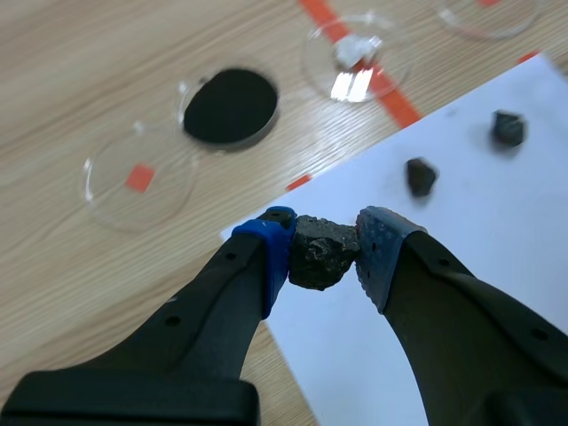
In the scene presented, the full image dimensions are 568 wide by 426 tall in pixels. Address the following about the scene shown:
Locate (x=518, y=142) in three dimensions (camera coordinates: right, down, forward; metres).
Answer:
(0.164, -0.054, 0.244)

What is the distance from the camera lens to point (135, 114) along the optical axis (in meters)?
0.289

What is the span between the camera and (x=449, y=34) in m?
0.290

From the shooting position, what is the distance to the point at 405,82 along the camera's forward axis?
27.8 centimetres

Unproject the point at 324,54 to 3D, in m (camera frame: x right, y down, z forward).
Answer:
(0.031, -0.139, 0.293)

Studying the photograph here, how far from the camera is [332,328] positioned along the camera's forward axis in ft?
0.741

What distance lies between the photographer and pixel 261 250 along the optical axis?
104 millimetres

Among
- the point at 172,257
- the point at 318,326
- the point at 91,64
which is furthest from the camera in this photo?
the point at 91,64

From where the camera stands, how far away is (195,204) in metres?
0.260

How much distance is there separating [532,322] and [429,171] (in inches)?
7.16

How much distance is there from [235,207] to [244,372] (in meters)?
0.113

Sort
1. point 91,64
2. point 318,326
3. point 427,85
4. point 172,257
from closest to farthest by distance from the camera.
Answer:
point 318,326
point 172,257
point 427,85
point 91,64

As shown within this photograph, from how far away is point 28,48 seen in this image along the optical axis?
0.322 metres

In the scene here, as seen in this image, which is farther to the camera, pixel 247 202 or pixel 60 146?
pixel 60 146

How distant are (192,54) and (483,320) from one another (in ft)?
1.024

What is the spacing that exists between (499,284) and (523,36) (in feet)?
0.685

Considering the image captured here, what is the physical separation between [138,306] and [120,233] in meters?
0.056

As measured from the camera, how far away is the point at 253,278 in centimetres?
10.2

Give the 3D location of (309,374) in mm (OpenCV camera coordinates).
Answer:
(14, 98, 218)

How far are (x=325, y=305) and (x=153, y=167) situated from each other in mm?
168

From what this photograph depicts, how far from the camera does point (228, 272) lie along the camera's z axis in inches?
3.50

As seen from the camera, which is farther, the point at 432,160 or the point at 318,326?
the point at 432,160

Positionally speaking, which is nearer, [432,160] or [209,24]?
[432,160]
